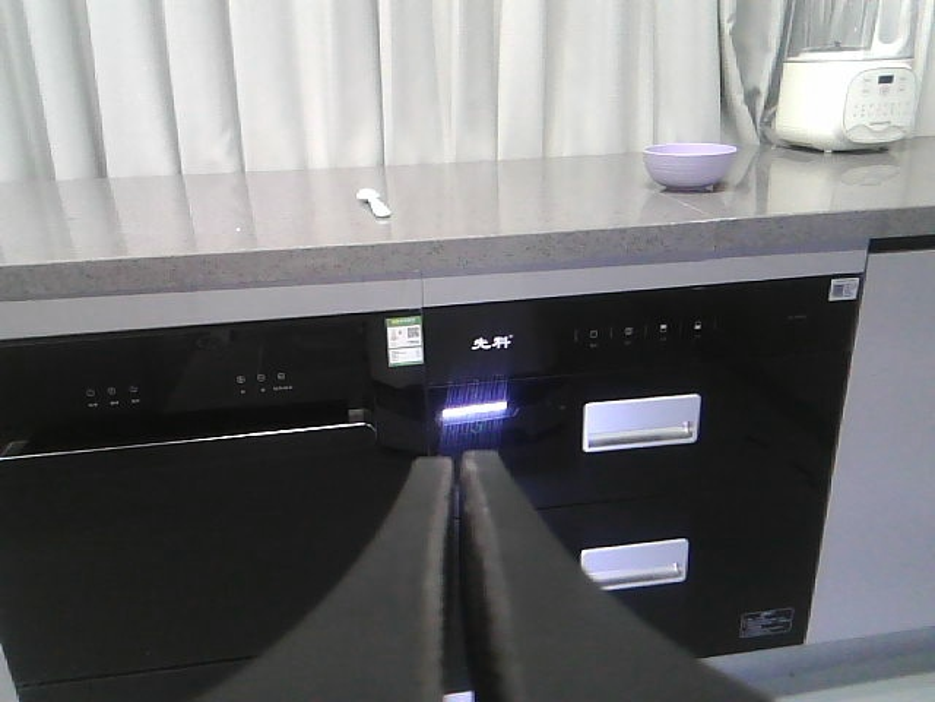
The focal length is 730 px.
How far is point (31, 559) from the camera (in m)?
0.940
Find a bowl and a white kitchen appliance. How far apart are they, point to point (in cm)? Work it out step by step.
Bowl: pixel (680, 167), depth ≈ 103.7 cm
White kitchen appliance: pixel (849, 87), depth ≈ 130.0 cm
Gap across the image ≈ 42.9 cm
Depth gap = 130.0 - 103.7 = 26.3 cm
Straight-line distance = √(gap across the image² + depth gap²) = √(42.9² + 26.3²) = 50.3 cm
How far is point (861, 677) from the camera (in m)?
1.244
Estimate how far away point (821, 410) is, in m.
1.033
